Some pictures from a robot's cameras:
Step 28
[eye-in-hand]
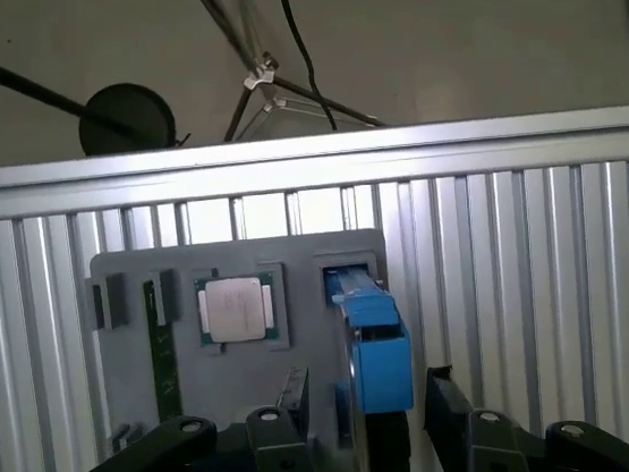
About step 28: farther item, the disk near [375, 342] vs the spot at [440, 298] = the spot at [440, 298]
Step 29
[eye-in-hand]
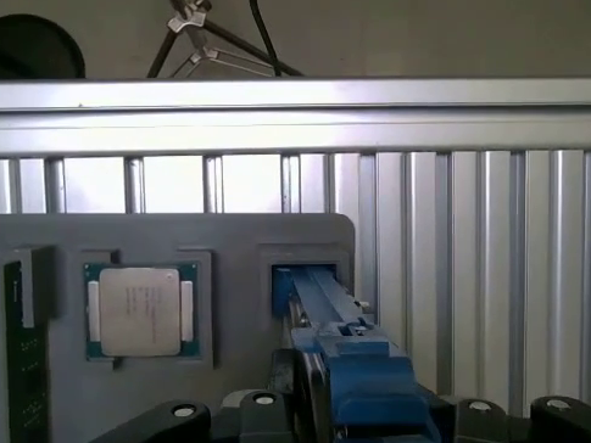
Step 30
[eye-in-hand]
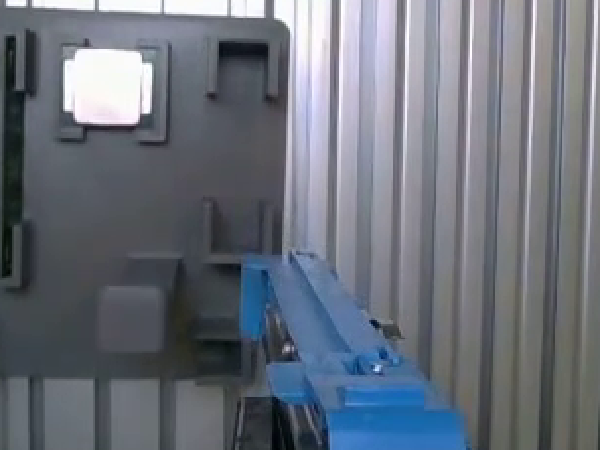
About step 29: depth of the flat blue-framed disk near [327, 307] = 0.174 meters
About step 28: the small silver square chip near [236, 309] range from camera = 0.296 meters
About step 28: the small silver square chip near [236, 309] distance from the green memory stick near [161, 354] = 0.061 meters
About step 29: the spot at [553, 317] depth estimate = 0.257 meters
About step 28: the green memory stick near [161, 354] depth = 0.302 meters
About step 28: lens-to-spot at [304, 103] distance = 1.082 meters
